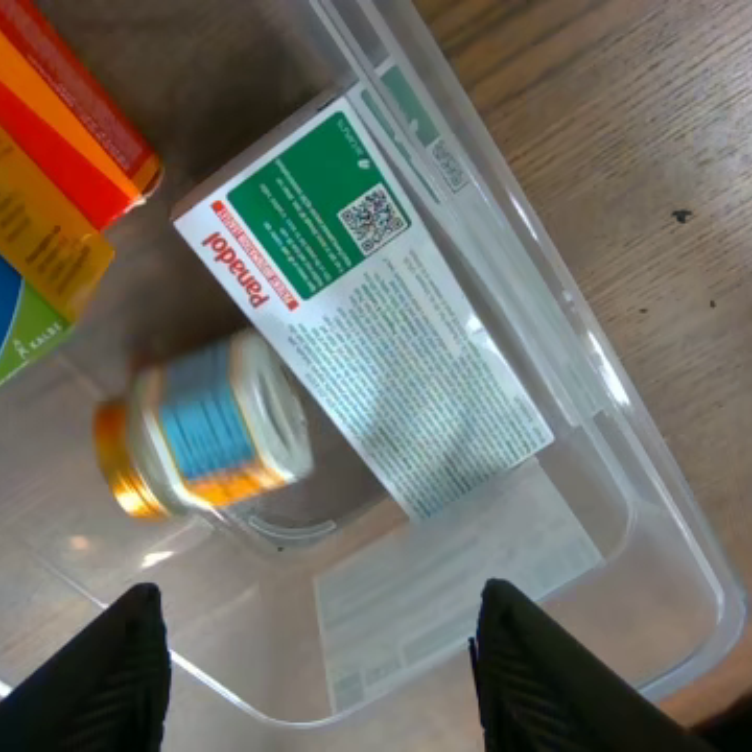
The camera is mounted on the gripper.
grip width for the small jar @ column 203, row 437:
60 mm
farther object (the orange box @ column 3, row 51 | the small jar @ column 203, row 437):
The small jar
